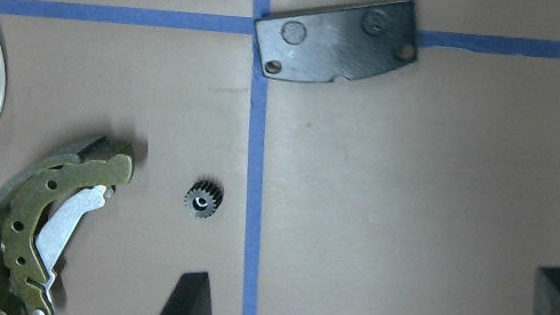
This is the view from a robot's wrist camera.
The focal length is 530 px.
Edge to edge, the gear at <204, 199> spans 2 cm.
